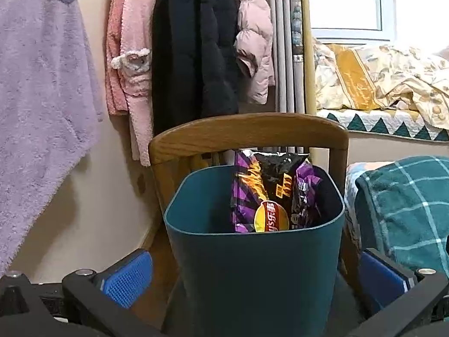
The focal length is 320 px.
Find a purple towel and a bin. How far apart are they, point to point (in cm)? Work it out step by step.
Purple towel: at (9, 105), depth: about 46.9 cm
Bin: at (251, 286), depth: about 36.7 cm
Difference across the image: about 53.2 cm
Depth difference = 46.9 - 36.7 = 10.2 cm
Straight-line distance = sqrt(difference across the image^2 + depth difference^2) = sqrt(53.2^2 + 10.2^2) = 54.2 cm
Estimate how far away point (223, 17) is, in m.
1.06
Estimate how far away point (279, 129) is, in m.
0.71
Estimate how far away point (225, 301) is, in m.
0.38
